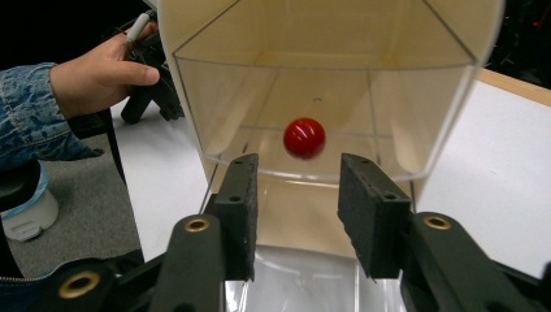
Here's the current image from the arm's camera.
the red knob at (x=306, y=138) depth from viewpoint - 5.0in.
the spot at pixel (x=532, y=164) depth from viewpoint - 11.4in.
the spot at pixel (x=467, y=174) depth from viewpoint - 11.1in.
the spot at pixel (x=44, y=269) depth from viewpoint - 36.7in.
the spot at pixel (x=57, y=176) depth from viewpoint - 49.6in.
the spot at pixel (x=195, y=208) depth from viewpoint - 10.4in.
